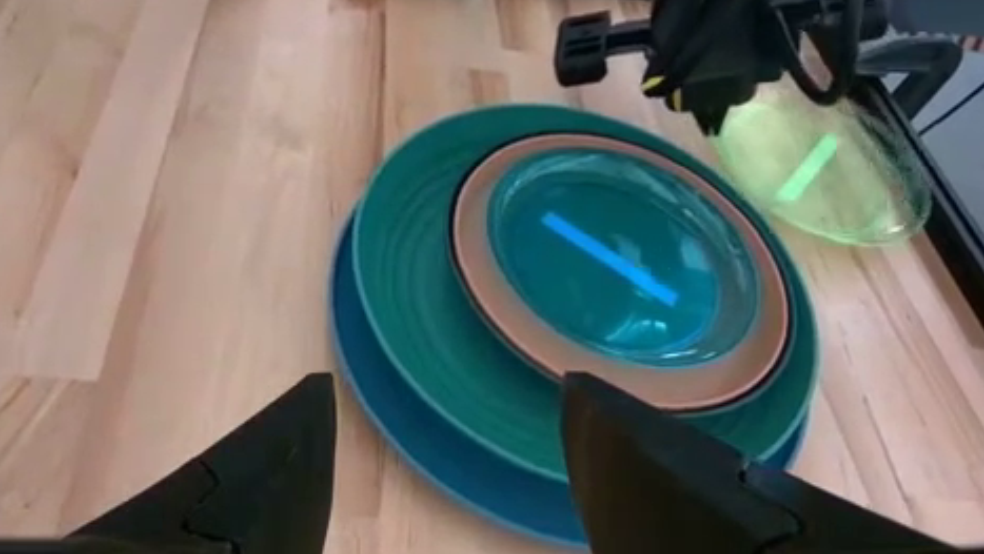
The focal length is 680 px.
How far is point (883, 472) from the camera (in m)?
0.357
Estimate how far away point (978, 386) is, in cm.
40.0
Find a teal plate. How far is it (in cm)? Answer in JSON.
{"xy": [409, 266], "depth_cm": 35.4}
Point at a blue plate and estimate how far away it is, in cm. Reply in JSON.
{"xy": [462, 466], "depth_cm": 30.4}
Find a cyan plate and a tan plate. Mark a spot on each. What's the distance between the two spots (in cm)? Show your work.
Cyan plate: at (626, 255), depth ≈ 38.5 cm
Tan plate: at (515, 340), depth ≈ 31.9 cm
Offset in the image plane ≈ 8.6 cm
Depth offset = 38.5 − 31.9 = 6.6 cm
Total distance = √(offset in the image plane² + depth offset²) = √(8.6² + 6.6²) = 10.8 cm
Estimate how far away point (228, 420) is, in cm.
32.5
